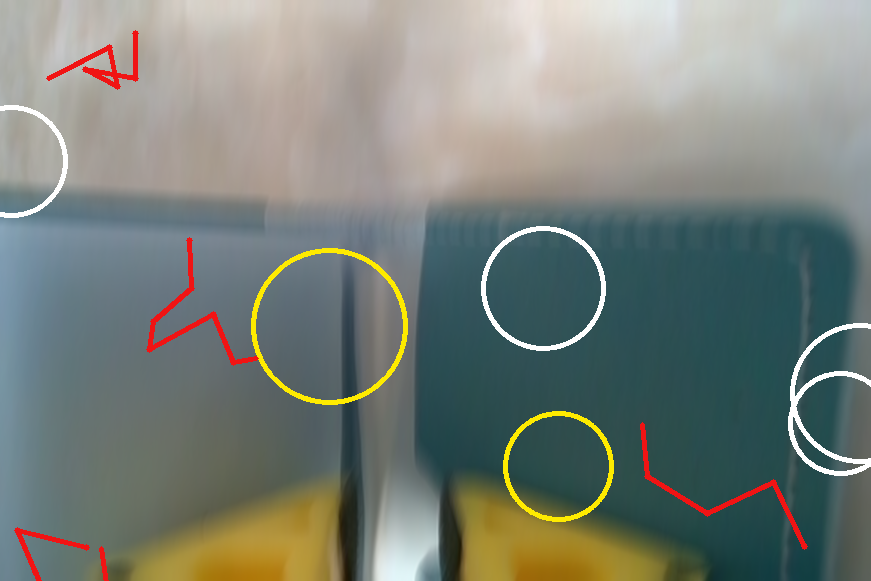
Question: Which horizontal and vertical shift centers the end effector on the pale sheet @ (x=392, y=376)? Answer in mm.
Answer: Left 1 millimeter and up 12 millimeters.

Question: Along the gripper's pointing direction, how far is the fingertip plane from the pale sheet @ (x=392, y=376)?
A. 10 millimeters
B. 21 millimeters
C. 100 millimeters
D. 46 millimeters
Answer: B

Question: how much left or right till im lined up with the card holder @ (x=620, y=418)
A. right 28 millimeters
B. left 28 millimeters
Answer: A

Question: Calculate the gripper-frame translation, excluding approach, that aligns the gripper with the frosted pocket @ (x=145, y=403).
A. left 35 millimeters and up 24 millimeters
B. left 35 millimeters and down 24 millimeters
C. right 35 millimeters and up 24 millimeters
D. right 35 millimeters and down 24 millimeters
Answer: A

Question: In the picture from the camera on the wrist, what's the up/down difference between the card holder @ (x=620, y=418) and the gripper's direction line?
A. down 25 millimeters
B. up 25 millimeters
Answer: B

